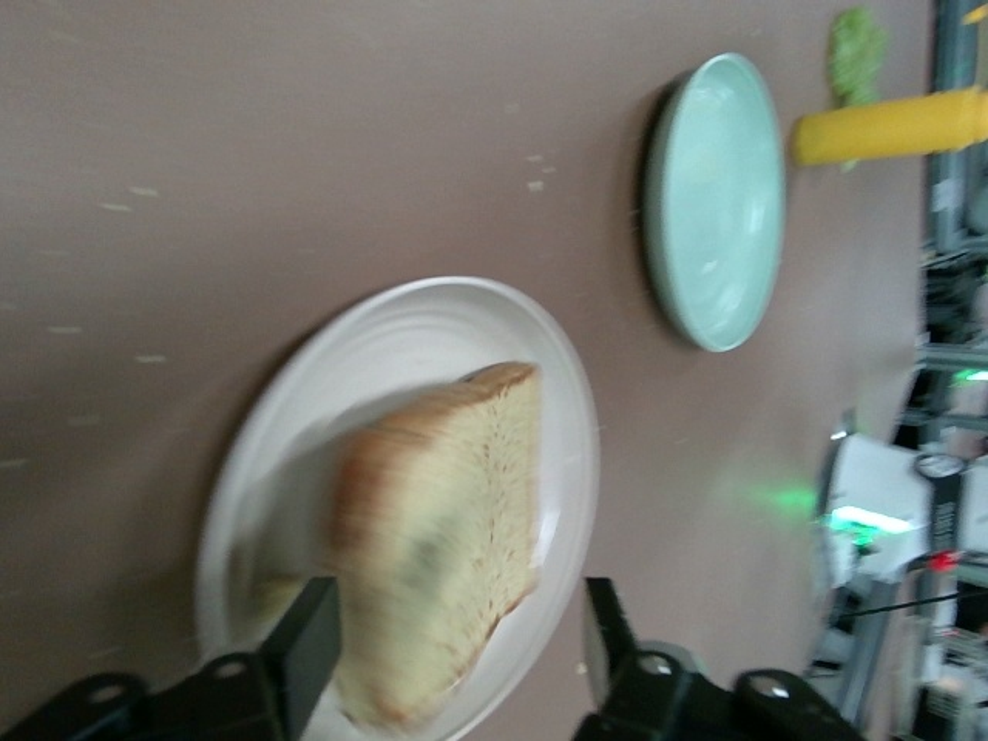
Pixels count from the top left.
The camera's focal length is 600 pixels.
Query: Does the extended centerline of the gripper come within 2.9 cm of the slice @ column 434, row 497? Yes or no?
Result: Yes.
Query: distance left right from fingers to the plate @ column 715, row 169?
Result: Right: 17.1 cm.
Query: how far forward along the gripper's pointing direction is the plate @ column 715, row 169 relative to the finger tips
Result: About 29.7 cm.
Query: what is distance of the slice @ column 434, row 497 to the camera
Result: About 21.8 cm.
